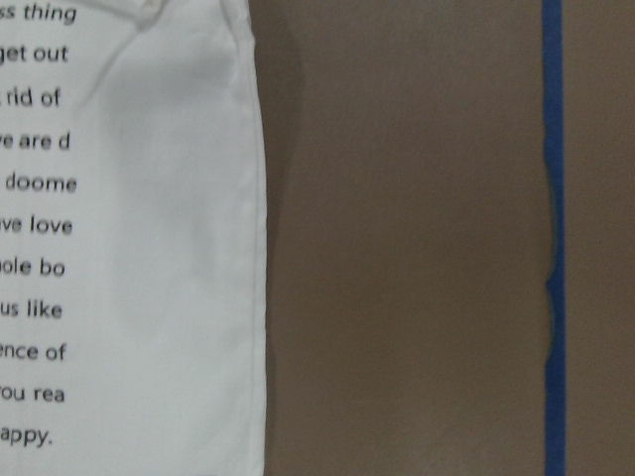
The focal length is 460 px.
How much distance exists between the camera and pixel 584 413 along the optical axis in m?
0.226

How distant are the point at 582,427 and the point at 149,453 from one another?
0.718 feet

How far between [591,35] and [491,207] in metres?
0.099

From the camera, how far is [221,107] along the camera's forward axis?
0.754ft

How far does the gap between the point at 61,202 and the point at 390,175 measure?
0.169 m

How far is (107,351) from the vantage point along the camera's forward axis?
0.779 feet

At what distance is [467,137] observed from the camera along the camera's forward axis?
0.229 meters

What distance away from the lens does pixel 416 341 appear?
9.05 inches

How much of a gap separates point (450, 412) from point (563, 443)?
2.25 inches

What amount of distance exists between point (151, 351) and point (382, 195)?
0.143 metres

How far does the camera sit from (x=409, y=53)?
231 millimetres

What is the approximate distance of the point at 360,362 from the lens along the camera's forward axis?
0.759ft

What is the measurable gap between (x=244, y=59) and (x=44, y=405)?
20.7cm

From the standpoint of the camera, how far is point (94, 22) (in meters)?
0.230

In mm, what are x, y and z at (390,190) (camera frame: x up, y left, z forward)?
(23, -36, 230)

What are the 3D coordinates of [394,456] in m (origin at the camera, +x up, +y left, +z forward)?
(-0.111, -0.038, 0.231)

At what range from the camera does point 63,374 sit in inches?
9.40

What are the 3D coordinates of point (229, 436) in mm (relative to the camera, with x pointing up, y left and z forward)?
(-102, 45, 234)
